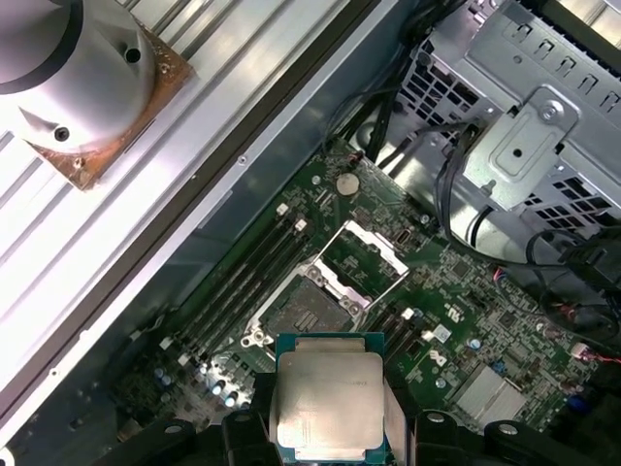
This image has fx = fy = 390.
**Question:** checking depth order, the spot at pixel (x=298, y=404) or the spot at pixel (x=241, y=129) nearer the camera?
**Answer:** the spot at pixel (x=298, y=404)

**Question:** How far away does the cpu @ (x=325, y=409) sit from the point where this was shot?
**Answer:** ~15.0 centimeters

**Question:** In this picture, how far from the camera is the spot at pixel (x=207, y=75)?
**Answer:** ~37.1 centimeters

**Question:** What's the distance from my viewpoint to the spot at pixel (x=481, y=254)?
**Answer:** ~32.6 centimeters

